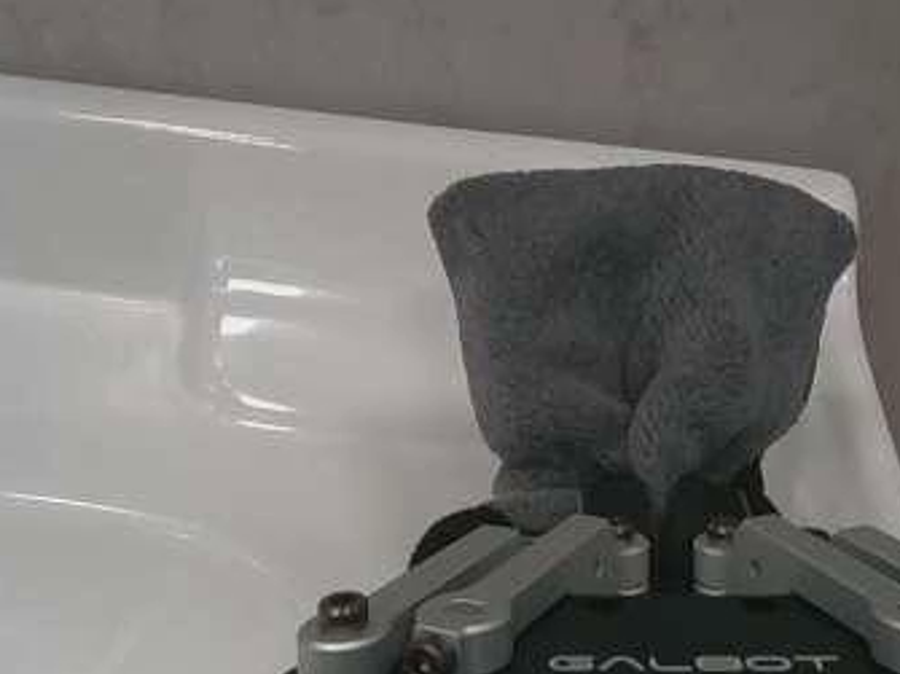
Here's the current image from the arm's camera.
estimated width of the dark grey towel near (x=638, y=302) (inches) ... 3.1
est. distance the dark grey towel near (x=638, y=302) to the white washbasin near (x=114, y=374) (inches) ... 7.9
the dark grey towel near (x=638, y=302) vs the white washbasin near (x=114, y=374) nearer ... dark grey towel
